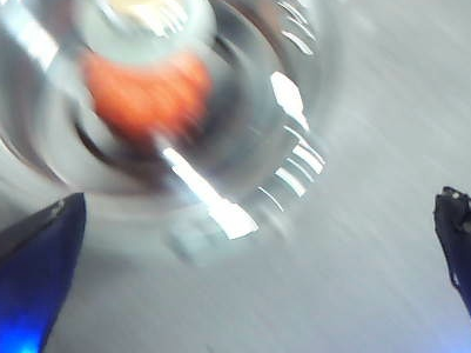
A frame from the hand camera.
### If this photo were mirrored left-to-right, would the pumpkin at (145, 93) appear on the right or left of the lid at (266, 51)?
right

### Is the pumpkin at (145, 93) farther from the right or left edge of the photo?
right

